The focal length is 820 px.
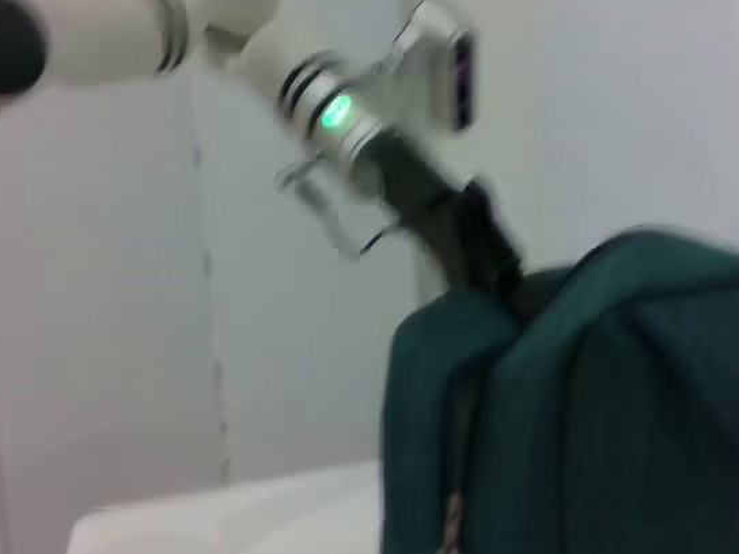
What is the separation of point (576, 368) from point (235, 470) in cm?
116.7

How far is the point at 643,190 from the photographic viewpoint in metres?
0.784

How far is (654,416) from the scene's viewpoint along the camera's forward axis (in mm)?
285

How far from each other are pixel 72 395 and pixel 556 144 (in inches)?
34.56

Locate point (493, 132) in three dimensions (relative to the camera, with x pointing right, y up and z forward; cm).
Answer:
(15.3, 17.8, 100.7)

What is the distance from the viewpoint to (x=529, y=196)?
961 mm

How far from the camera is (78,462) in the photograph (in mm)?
1350

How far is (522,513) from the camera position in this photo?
28.9 cm

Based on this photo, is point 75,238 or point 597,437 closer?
point 597,437

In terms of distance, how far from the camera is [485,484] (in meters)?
0.302

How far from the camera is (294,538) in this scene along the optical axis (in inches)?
23.96

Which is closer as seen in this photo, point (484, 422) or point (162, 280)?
point (484, 422)

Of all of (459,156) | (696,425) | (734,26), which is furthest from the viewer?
(459,156)

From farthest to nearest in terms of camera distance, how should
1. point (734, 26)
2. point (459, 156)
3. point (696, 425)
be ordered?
point (459, 156) > point (734, 26) > point (696, 425)

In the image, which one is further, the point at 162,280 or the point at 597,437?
the point at 162,280

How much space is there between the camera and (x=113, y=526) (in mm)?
660

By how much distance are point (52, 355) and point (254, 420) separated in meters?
0.334

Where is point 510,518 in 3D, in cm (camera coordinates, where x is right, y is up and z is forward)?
(5.0, -8.6, 29.3)

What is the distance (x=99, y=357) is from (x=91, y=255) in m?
0.165

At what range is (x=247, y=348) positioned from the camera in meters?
1.344

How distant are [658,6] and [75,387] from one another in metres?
1.039

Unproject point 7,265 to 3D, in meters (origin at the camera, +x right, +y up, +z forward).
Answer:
(-0.559, 0.018, 1.298)

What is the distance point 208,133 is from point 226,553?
2.650 feet
